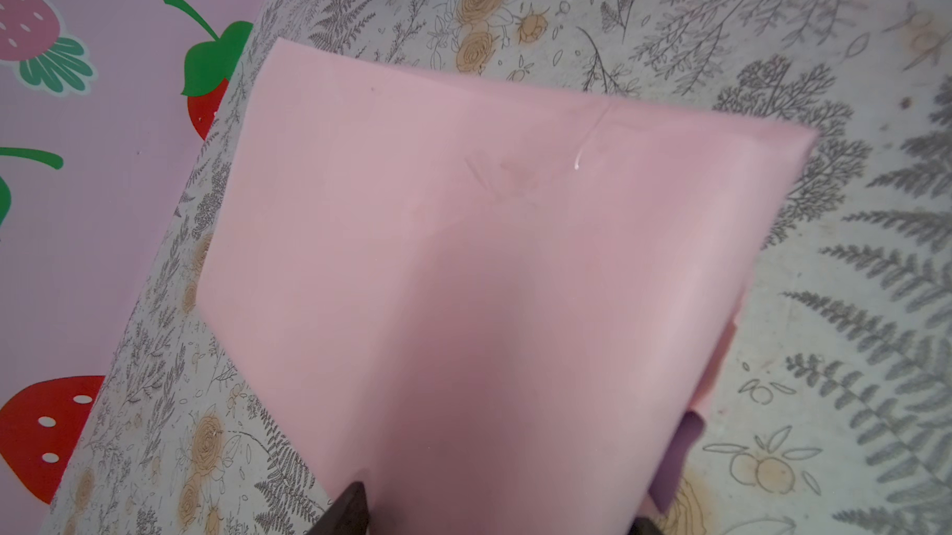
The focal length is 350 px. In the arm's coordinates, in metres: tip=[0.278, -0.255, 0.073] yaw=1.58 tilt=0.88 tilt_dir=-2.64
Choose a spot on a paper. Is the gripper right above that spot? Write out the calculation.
Paper: at (489, 253)
Where the gripper would land: (484, 503)
Error right in the picture: about 0.013 m
Error up in the picture: about 0.057 m
Picture right, in the arm's axes = (cos(yaw), sin(yaw)) = (cos(1.58), sin(1.58)) = (-0.009, 1.000)
Picture up, in the arm's axes = (-sin(yaw), cos(yaw)) = (-1.000, -0.009)
Move = error right * picture right + error up * picture up = 0.013 * (-0.009, 1.000) + 0.057 * (-1.000, -0.009) = (-0.057, 0.012) m
Goal = tip + move = (0.278, -0.255) + (-0.057, 0.012) = (0.221, -0.243) m
Length of the move = sqrt((-0.057)^2 + 0.012^2) = 0.058 m
Lined up (within 0.02 m)? 0.058 >= 0.02, so no
